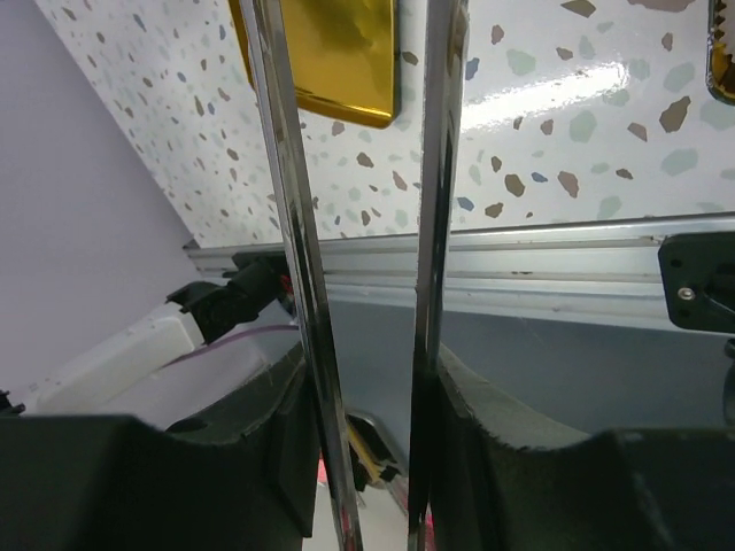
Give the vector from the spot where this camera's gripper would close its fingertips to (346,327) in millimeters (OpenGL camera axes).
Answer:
(-42, -46, -494)

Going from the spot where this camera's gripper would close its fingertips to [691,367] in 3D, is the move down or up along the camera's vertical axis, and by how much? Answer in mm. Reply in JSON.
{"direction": "down", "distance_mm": 45}

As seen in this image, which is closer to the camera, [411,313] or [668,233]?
[668,233]

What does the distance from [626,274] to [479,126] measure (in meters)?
0.150

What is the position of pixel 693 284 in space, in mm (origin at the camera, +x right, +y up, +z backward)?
(204, -1, -288)

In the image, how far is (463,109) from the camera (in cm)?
32.6

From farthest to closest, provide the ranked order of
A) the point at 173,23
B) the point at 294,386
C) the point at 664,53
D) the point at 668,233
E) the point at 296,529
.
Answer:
the point at 173,23
the point at 668,233
the point at 664,53
the point at 294,386
the point at 296,529

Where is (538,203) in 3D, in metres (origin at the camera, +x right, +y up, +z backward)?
(0.120, 0.058, -0.334)

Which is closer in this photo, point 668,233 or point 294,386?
point 294,386

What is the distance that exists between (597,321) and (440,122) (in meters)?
0.337

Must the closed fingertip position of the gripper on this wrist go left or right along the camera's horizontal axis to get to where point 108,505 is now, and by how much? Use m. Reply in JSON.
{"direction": "left", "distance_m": 0.017}

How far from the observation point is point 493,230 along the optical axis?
377 millimetres

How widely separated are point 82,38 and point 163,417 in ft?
2.095

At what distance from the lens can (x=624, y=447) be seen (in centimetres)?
3.2

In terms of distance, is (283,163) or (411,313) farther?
(411,313)

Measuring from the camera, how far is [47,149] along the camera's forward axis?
71.0 cm

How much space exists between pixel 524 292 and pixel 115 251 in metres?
0.706

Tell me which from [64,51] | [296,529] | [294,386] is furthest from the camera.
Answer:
[64,51]

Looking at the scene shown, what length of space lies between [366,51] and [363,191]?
5.32 inches

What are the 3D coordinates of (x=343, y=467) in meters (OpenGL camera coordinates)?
(-0.009, -0.050, -0.121)

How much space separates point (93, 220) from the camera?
757 millimetres

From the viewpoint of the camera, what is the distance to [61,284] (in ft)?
2.392

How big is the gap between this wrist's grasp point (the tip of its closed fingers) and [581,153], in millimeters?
221

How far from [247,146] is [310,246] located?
0.489 metres

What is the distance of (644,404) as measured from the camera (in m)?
0.376

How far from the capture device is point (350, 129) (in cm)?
40.9

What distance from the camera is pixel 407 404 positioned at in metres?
0.663
